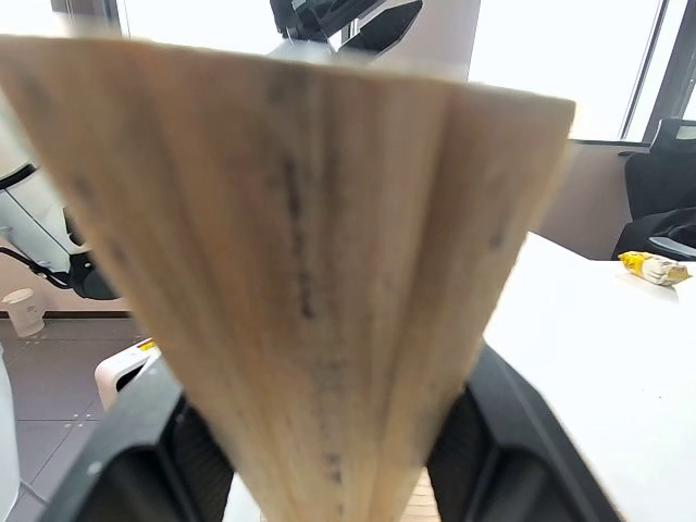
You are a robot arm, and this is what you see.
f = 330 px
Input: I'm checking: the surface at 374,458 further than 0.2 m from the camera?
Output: nope
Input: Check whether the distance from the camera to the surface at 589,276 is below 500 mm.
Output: nope
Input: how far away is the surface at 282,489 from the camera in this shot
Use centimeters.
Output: 7.2 cm
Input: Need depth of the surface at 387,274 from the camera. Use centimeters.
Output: 4.7 cm
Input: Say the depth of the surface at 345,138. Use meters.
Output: 0.039 m
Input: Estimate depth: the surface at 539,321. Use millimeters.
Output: 482 mm
